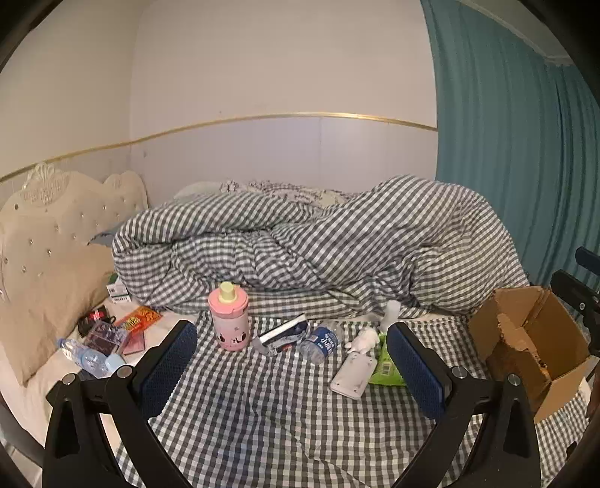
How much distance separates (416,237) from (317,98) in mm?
1041

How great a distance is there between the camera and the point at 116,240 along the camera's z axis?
0.46 m

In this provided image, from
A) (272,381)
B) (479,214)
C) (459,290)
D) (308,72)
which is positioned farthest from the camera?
(308,72)

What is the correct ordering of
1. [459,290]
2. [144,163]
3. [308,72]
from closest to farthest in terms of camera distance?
[459,290] → [308,72] → [144,163]

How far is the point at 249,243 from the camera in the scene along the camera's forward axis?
583mm

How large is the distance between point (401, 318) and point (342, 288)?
7.20 inches

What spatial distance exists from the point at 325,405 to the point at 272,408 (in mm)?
97

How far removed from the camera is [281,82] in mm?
1041

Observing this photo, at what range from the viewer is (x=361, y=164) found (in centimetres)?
121.2

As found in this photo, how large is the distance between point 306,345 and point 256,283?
0.19 meters

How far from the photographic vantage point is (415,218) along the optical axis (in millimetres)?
465

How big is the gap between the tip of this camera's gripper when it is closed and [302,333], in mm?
381

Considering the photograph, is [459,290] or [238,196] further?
[238,196]

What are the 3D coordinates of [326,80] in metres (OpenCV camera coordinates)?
(0.198, -0.991, 1.008)

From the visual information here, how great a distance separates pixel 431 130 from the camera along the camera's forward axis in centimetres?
104.3

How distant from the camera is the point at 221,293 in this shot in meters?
0.45

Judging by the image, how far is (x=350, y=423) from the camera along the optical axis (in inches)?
12.34

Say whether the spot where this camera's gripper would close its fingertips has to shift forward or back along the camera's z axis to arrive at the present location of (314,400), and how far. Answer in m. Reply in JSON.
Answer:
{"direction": "forward", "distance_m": 0.238}

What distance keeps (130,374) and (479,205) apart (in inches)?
32.86

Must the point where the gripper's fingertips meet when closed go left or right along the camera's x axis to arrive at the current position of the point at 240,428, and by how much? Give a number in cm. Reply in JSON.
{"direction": "left", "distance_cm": 8.8}

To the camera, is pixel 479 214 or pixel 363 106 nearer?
pixel 479 214

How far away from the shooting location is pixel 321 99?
1.07 metres

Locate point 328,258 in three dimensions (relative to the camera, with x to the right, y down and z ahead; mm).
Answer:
(81, 3, 497)

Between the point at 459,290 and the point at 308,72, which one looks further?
the point at 308,72

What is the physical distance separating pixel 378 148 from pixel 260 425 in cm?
135.3

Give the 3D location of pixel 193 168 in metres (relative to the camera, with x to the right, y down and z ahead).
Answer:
(-0.625, -0.569, 1.315)

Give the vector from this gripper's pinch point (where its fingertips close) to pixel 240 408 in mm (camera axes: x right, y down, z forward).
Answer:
(-93, 243, 220)
